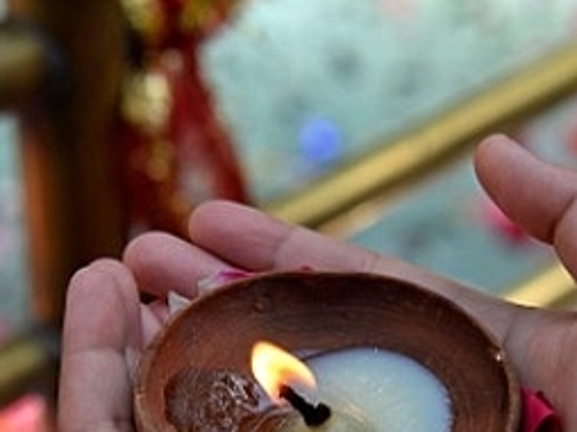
> Say how far point <391, 374> is from the terracotta diya @ <330, 408>.
2.7 cm.
> What distance separates the terracotta diya @ <330, 408> from the camera?
A: 50.2 cm
B: 74.6 cm
C: 110.9 cm
B
> How far does the camera sit from point <537, 360>?
A: 164.7 cm
B: 352.8 cm
C: 76.9 cm
D: 35.9 cm
C
> I want to know how far point <42, 114> is from the camera.
A: 45.0 cm
B: 77.7 cm
C: 26.1 cm
B
